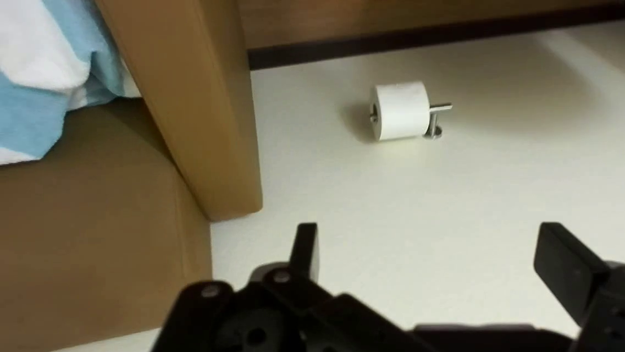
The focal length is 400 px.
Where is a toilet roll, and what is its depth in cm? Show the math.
Location: (403, 111)
Opposite edges: (397, 84), (402, 137)
Span in pixels = √((402 - 397)² + (137 - 84)²) = 53 px
Actual span ≈ 11.1 cm
Distance from the camera = focal length · actual span / span in pixels = 400 · 11.1 / 53 = 83.8 cm
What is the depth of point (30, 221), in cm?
53.5
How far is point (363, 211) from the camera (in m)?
0.761
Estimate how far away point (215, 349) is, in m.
0.095
